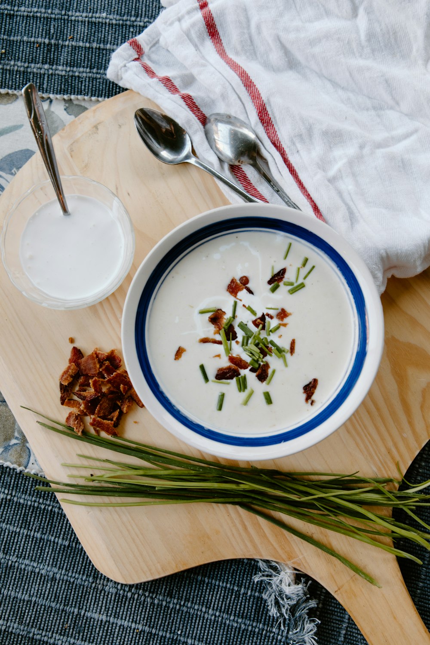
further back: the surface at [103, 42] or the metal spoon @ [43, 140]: The surface at [103, 42]
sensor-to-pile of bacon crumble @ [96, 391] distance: 55.9cm
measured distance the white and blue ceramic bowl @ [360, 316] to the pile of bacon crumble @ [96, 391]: 20.4cm
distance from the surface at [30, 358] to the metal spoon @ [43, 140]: 16.5cm
